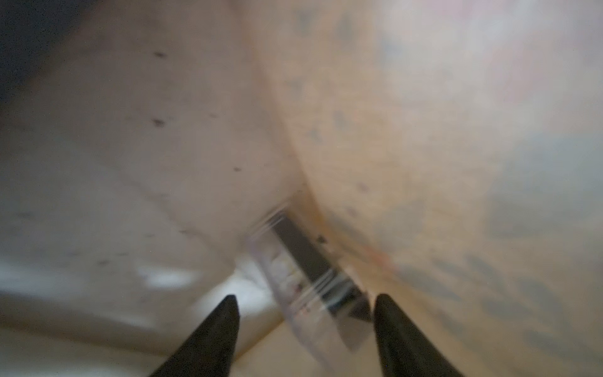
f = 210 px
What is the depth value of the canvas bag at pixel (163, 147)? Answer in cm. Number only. 7.2
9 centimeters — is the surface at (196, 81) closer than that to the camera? yes
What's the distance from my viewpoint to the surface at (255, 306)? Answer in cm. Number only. 12.8
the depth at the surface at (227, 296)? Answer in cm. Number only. 9.0
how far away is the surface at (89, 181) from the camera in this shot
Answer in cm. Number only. 6.2
